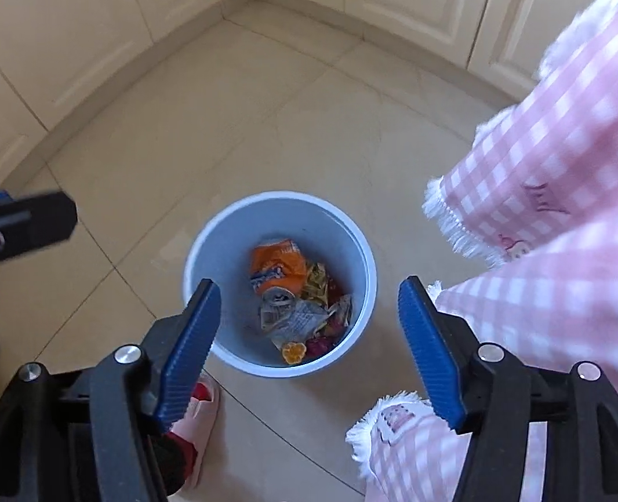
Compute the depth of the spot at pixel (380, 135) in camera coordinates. The spot at pixel (380, 135) sits about 831 millimetres away.
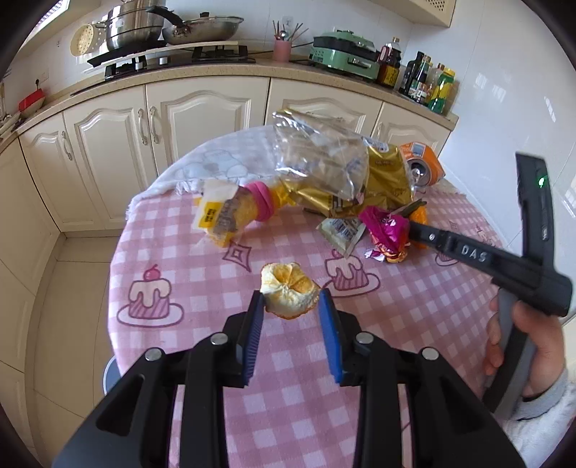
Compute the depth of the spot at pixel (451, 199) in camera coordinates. The spot at pixel (451, 199) sits about 321 millimetres away.
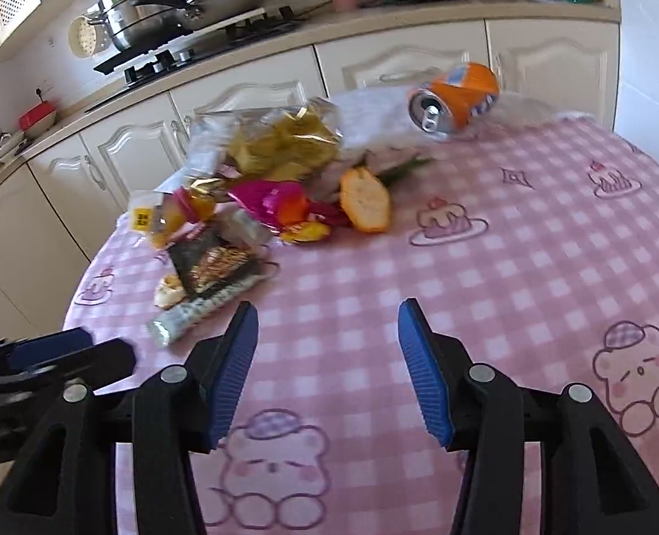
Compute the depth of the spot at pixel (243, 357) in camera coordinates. The spot at pixel (243, 357) sits about 105 millimetres away.
